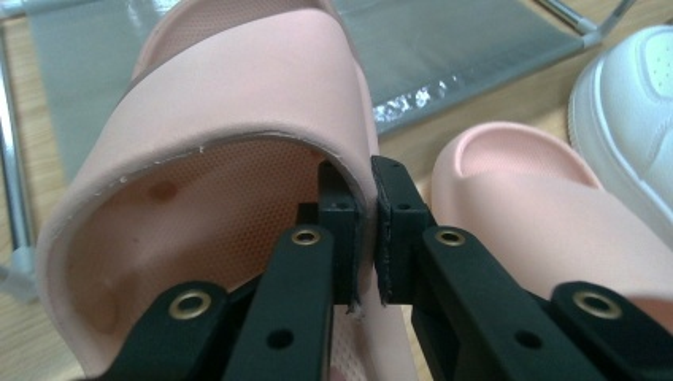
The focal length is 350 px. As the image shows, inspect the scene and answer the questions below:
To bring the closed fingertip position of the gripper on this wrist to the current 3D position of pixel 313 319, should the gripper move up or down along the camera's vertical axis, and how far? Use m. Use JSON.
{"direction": "down", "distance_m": 0.025}

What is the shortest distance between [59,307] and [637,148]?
0.953 ft

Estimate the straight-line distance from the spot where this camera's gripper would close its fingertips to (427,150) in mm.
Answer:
155

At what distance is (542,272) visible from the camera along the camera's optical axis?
13.5cm

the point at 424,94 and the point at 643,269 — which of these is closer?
the point at 643,269

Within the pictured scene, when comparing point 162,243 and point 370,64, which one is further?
point 370,64

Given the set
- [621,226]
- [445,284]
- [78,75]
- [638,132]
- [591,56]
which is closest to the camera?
[445,284]

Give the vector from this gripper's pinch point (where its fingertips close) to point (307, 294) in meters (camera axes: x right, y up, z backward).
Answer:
(-0.010, -0.023, 0.048)

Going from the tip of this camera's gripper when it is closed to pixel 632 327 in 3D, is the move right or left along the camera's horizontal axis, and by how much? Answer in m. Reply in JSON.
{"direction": "right", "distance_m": 0.043}

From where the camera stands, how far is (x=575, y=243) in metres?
0.136

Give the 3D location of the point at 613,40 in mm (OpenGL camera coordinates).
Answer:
(267, 145, -330)

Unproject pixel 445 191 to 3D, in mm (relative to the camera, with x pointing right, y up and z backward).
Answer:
(64, 0, -202)

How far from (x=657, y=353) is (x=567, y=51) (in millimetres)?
341

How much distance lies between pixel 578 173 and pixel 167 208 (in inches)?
8.78

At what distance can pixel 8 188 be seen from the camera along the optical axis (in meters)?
0.206

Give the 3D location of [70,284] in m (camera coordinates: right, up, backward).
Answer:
(-0.067, -0.024, -0.086)

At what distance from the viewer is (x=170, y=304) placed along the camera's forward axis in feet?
0.203

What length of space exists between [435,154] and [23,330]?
0.852 feet

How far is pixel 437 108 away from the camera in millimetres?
265

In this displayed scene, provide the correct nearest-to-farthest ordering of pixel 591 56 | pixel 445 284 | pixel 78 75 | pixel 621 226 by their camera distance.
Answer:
pixel 445 284, pixel 621 226, pixel 78 75, pixel 591 56

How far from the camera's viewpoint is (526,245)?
5.74 inches

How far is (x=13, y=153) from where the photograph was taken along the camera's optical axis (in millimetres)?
220

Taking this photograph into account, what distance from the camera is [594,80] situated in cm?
25.3

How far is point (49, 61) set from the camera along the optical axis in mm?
264

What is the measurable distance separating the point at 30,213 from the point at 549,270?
27.3 cm

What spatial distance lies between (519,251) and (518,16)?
0.954ft

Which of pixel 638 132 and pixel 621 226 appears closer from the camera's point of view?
pixel 621 226
